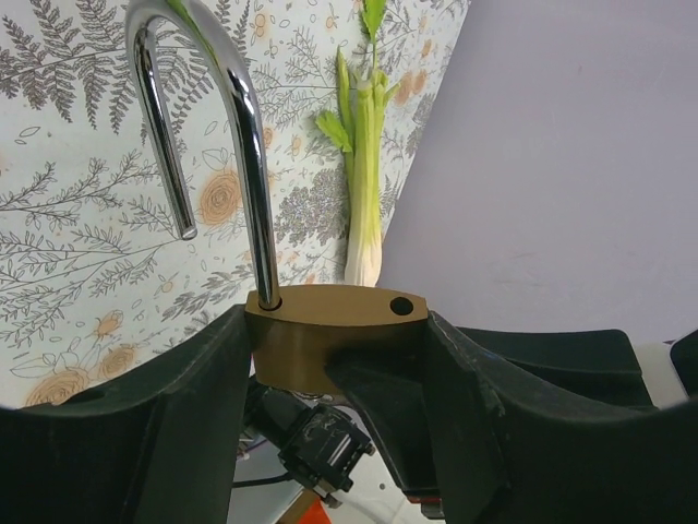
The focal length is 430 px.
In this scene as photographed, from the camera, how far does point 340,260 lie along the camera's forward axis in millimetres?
569

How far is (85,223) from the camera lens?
239 millimetres

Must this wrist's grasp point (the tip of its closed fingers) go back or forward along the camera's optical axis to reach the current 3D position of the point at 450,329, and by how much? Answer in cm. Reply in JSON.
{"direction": "back", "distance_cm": 2.8}

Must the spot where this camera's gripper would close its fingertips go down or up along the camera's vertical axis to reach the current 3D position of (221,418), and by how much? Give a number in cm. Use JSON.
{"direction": "down", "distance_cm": 1.9}

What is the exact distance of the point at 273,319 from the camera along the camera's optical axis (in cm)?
12.9

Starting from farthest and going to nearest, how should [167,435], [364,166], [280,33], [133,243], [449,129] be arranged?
[449,129]
[364,166]
[280,33]
[133,243]
[167,435]

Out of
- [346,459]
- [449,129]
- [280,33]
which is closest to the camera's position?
[280,33]

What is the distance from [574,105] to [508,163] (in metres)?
0.104

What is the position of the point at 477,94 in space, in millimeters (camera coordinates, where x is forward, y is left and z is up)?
(591, -190, 238)

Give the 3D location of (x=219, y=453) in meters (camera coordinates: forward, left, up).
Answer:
(0.102, 0.029, -0.045)

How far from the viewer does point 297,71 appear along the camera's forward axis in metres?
0.327

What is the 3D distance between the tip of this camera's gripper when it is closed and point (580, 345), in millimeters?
102

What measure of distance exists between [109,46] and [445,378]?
219 mm

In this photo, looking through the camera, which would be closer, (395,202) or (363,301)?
(363,301)

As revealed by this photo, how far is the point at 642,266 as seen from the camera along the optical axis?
0.545 meters

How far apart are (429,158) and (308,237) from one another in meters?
0.278

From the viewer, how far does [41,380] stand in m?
0.262

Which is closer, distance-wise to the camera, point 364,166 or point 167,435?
point 167,435

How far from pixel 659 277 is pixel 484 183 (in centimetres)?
25.1

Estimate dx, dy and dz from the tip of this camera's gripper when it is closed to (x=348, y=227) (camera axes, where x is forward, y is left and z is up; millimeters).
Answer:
(392, -11, 66)

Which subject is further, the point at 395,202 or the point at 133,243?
the point at 395,202

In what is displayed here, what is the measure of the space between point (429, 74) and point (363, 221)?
0.692 feet

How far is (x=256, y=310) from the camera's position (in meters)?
0.132

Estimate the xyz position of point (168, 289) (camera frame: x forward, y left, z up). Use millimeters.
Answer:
(320, 129, -18)

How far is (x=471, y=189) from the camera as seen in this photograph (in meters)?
0.627

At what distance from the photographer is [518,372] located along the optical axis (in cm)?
8.9

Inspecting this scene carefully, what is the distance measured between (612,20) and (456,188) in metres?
0.268
